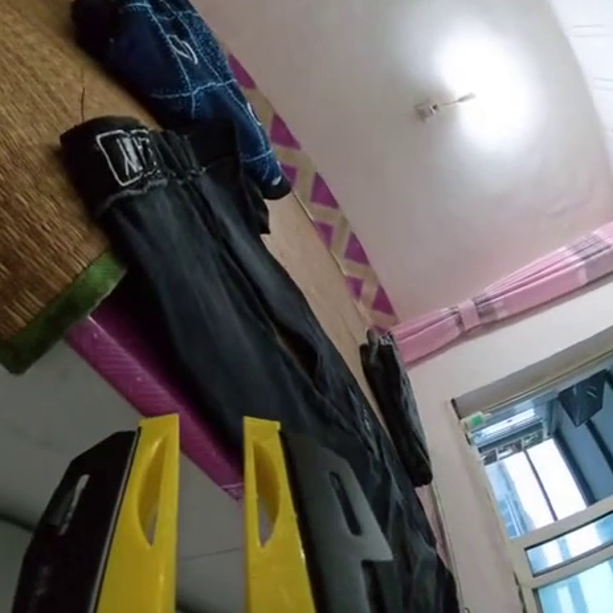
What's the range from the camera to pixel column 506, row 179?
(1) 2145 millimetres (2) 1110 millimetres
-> (1) 2145 millimetres
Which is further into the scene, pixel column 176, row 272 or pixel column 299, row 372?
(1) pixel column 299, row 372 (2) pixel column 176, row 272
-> (1) pixel column 299, row 372
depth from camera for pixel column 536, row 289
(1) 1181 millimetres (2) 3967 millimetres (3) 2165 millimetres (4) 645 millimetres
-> (3) 2165 millimetres
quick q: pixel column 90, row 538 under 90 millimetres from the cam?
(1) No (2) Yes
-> (2) Yes
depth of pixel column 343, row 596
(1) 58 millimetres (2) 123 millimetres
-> (1) 58 millimetres
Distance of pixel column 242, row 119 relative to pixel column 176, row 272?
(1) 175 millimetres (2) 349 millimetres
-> (2) 349 millimetres
